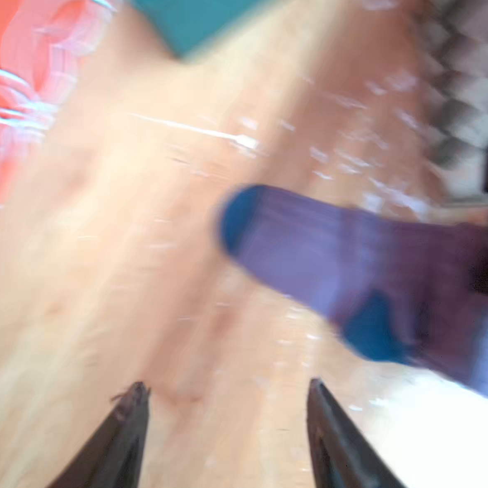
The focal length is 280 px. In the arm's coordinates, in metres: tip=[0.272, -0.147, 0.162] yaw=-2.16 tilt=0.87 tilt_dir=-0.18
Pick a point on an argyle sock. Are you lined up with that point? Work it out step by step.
Argyle sock: at (477, 61)
Spot straight below the gripper: (299, 359)
Offset right in the picture ≈ 0.157 m
Offset up in the picture ≈ 0.204 m
Picture right, in the arm's axes = (cos(yaw), sin(yaw)) = (cos(-2.16), sin(-2.16)) = (-0.556, -0.831)
Picture up, in the arm's axes = (-sin(yaw), cos(yaw)) = (0.831, -0.556)
Move = offset right × picture right + offset up × picture up = 0.157 × (-0.556, -0.831) + 0.204 × (0.831, -0.556) = (0.082, -0.244) m
New position = tip + move = (0.272, -0.147) + (0.082, -0.244) = (0.354, -0.391) m
Length of the move = √(0.082² + (-0.244)²) = 0.257 m
Lined up (within 0.02 m)? 0.257 ≥ 0.02, so no
